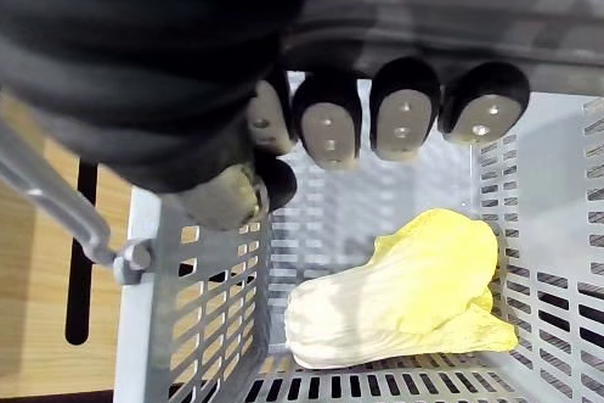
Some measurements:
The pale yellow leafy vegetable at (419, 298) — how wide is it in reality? 9.2 cm.
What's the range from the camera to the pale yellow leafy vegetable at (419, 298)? 28.7 cm.
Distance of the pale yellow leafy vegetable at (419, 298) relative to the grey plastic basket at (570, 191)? 13.2 cm.
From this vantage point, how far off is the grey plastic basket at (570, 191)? 23.3 cm.
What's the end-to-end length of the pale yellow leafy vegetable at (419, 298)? 16.1 cm.
